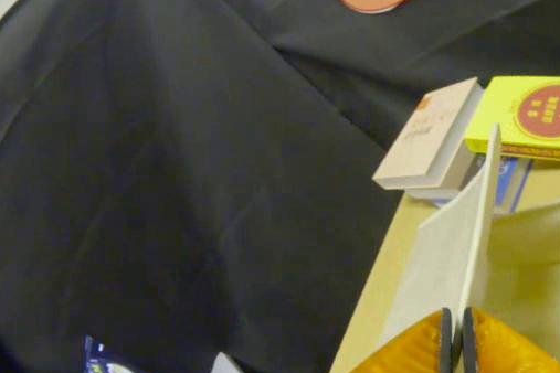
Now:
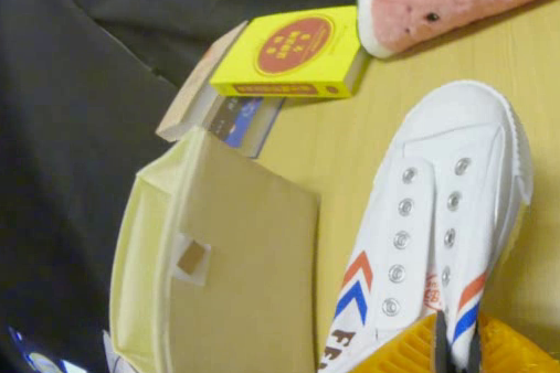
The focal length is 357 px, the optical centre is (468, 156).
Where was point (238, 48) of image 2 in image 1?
[485, 105]
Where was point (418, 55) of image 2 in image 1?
out of view
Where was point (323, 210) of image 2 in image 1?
out of view
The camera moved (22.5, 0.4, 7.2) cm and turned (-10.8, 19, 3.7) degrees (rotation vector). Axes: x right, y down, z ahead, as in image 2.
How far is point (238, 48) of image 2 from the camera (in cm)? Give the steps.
Match in image 1: (485, 105)
Lens distortion: too large to triangulate
Estimated depth ≈ 48.9 cm
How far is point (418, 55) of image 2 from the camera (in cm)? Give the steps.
Match in image 1: out of view, so can't triangulate
Estimated depth ≈ 45.9 cm
